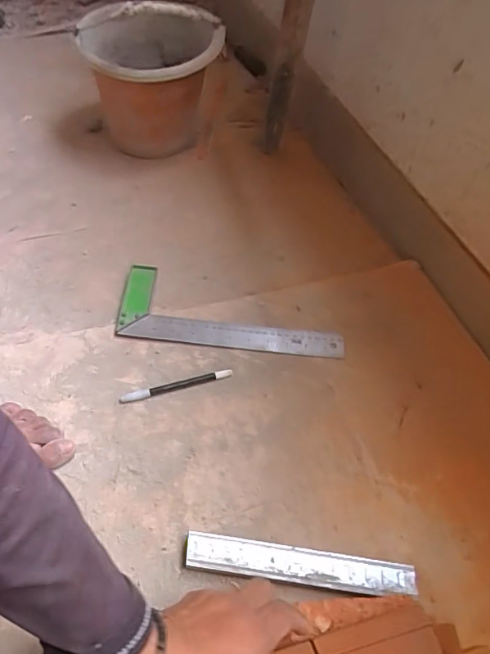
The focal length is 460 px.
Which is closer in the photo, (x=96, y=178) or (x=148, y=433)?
(x=148, y=433)

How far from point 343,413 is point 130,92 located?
0.588 meters

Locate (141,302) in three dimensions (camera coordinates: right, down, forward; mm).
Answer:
(-153, -31, 655)

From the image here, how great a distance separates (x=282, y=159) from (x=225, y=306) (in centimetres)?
38.5

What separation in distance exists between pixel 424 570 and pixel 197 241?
548mm

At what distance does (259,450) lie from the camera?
535mm

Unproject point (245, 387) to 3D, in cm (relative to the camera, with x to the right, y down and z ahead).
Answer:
(-0.5, 8.0, 58.5)

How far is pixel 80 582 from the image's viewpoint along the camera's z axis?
251 millimetres

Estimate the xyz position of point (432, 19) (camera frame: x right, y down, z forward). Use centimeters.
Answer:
(21.5, -36.3, 66.0)

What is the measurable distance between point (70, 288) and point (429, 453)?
1.712 feet

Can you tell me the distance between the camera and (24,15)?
1.193 m

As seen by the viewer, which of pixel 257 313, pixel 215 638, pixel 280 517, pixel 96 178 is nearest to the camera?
pixel 215 638

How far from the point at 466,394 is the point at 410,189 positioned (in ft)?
1.036

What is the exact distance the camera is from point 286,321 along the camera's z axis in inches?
25.91

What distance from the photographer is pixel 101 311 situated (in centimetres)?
64.3

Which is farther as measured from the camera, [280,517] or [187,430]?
[187,430]

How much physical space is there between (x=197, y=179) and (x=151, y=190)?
93mm

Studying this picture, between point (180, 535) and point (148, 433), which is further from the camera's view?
point (148, 433)

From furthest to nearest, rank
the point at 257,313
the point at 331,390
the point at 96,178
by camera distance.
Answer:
the point at 96,178
the point at 257,313
the point at 331,390

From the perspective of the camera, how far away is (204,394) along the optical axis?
57.1 cm

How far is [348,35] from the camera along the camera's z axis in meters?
0.833

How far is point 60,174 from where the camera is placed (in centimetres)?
83.2

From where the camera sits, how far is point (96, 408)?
0.541 metres
